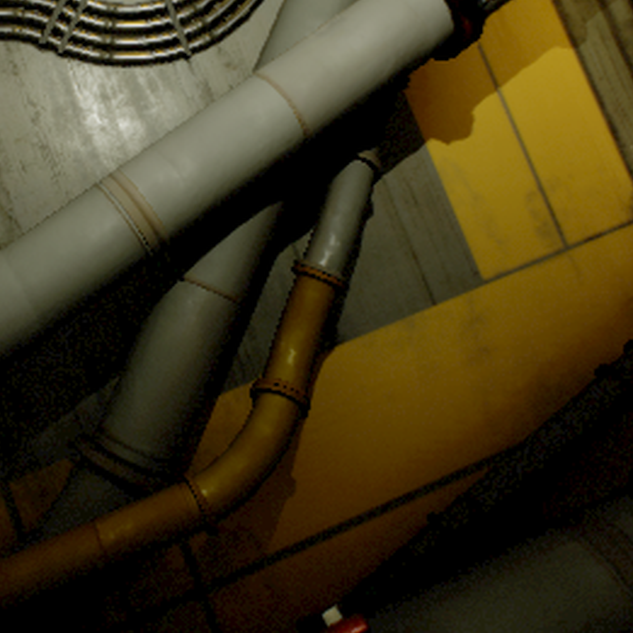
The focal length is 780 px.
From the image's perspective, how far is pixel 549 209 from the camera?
19.0ft

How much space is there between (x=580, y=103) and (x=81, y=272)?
3.94 m

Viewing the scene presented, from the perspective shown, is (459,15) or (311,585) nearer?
(459,15)

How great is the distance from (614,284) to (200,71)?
3.20m

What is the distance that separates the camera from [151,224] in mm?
3733

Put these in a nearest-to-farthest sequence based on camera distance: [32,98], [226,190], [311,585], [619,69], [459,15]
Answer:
[226,190] < [459,15] < [32,98] < [311,585] < [619,69]

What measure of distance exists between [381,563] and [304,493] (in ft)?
1.94

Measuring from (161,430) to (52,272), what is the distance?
3.70 feet

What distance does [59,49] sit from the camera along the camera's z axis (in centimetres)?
458

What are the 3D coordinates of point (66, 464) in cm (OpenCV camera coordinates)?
(-155, 91, 480)

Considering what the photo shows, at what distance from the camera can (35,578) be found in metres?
3.73

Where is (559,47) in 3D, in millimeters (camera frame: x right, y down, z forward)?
(1683, -1946, 5817)

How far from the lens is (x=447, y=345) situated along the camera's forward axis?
18.3 feet

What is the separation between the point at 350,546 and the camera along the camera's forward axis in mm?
5394

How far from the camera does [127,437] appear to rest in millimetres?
4210

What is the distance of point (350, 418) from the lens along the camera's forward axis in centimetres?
538

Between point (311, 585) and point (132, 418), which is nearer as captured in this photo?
point (132, 418)

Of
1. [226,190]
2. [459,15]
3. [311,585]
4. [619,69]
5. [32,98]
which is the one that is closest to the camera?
[226,190]

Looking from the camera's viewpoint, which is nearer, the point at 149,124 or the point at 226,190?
the point at 226,190

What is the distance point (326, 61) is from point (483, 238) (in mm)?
2097

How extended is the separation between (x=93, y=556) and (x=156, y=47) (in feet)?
10.1

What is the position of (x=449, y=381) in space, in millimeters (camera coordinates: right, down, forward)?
(812, 386, 5589)

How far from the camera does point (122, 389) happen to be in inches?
169
